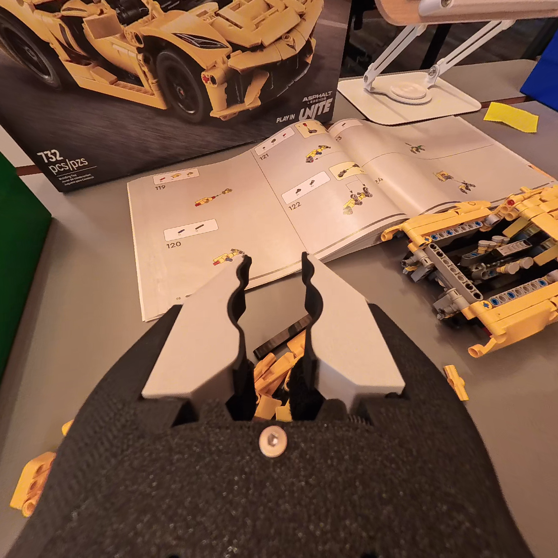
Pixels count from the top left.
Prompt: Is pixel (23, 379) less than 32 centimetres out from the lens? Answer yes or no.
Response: yes

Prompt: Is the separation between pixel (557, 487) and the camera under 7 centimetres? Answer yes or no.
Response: no

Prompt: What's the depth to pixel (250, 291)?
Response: roughly 21.6 centimetres

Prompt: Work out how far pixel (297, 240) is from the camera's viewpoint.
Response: roughly 23.6 centimetres

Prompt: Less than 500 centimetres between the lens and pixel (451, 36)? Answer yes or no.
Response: yes

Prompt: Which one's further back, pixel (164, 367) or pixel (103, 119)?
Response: pixel (103, 119)

